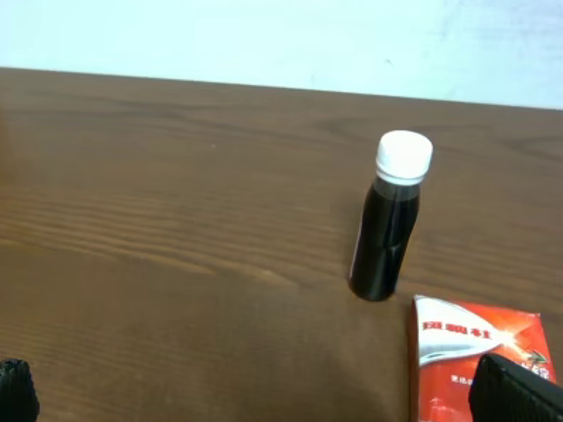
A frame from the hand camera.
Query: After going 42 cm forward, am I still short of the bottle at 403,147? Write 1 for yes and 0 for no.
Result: 0
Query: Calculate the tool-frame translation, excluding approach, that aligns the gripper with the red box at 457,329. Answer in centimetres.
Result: 12.2 right, then 9.8 down
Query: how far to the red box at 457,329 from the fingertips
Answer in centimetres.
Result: 20.6
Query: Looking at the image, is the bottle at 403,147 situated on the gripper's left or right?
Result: right
